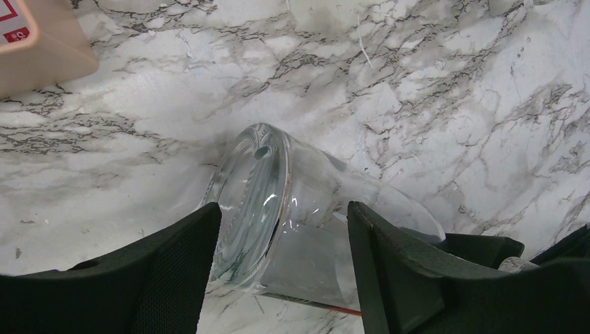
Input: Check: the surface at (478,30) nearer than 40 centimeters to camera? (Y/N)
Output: Y
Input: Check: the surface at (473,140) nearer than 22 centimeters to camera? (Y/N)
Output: N
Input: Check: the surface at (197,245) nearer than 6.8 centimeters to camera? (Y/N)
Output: N
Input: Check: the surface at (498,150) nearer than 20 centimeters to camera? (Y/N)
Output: N
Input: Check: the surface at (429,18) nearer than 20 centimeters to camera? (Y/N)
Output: N
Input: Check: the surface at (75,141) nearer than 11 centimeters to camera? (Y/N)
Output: N
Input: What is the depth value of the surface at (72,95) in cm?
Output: 16.9
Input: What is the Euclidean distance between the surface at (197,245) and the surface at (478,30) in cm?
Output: 30.5
